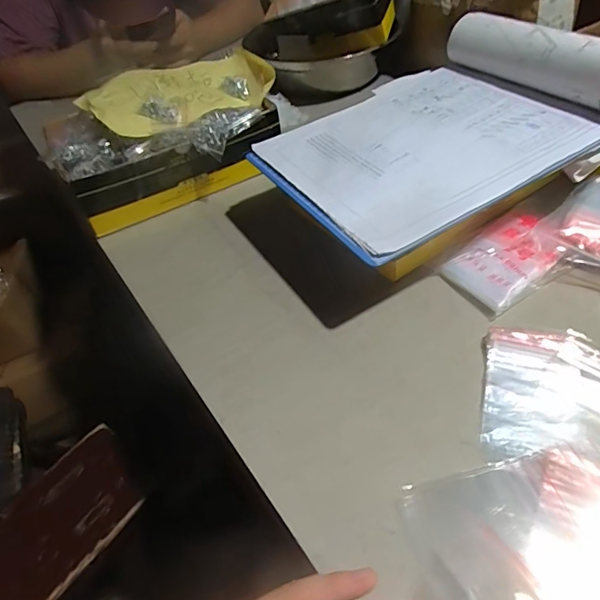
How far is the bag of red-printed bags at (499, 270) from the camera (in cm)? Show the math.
Edges: (458, 287), (542, 217)
True size ≈ 9.9 cm
Apparent size = √((542 − 458)² + (287 − 217)²) = 109 px
Focal length ≈ 450 px
Distance = focal length × true size / apparent size = 450 × 9.9 / 109 = 40.9 cm
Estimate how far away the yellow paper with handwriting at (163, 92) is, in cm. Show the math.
Edges: (94, 116), (273, 67)
True size ≈ 22.5 cm
Apparent size = √((273 − 94)² + (116 − 67)²) = 186 px
Distance = focal length × true size / apparent size = 450 × 22.5 / 186 = 54.4 cm
